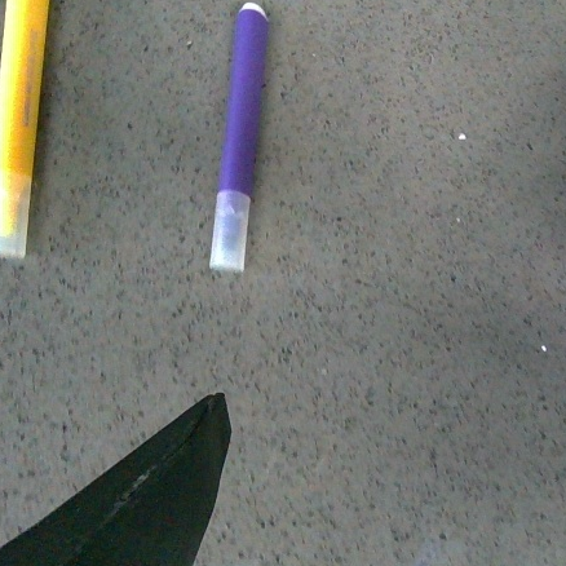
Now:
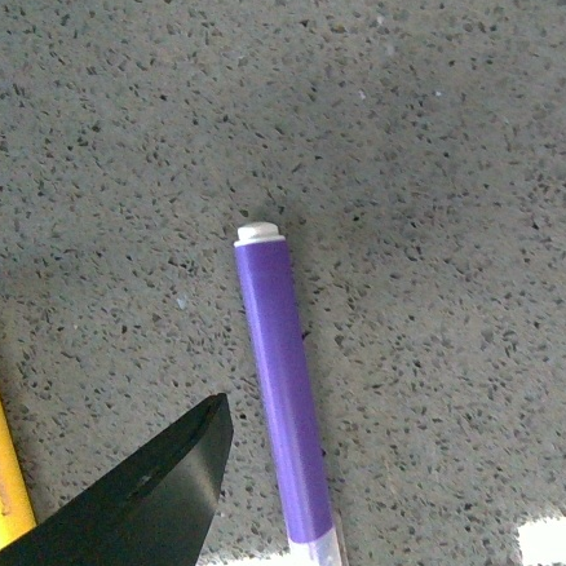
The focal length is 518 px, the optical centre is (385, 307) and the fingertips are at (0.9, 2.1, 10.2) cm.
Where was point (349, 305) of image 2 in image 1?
[294, 77]
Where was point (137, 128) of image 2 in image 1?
out of view
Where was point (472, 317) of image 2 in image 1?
[366, 105]
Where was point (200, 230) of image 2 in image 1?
[216, 9]
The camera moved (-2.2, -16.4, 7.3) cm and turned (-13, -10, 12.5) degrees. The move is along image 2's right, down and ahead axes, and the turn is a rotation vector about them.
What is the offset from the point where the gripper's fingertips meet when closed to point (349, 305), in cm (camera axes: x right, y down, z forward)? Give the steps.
Match in image 1: (294, 77)
Lens distortion: small
With the camera's turn undone = (294, 77) rotated by (13, 10, -12.5) degrees = (313, -54)
Shift in y = -54 - 305 = -359 px
Pixels from centre = -54 - 307 = -361 px
Depth = (focal length * move down - pixels from centre * move ahead) / shift = (518 * (-16.4) - (-361) * 7.3) / (-359) = (-8495.2 - (-2635.3)) / (-359) = -5859.9 / (-359) = 16.3 cm
Right of the camera = (x - centre x) * depth / focal length = (349 - 385) * 16.3 / 518 = -1.1 cm
Down from the camera = (y - centre y) * depth / focal length = (305 - 307) * 16.3 / 518 = -0.1 cm
Offset = (right, down, depth) - fingertips = (-1.1, -0.1, 16.3) - (0.9, 2.1, 10.2) = (-2.0, -2.2, 6.1) cm
Would the fingertips close on that exact spot? no
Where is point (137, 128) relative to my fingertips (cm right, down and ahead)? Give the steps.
Match in image 1: out of view, so can't triangulate
Depth ~ 15.8 cm
Right of the camera = (x - centre x) * depth / focal length = (137 - 385) * 15.8 / 518 = -7.6 cm
Down from the camera = (y - centre y) * depth / focal length = (128 - 307) * 15.8 / 518 = -5.5 cm
Offset = (right, down, depth) - fingertips = (-7.6, -5.5, 15.8) - (0.9, 2.1, 10.2) = (-8.5, -7.6, 5.6) cm
Would the fingertips close on that exact spot? no
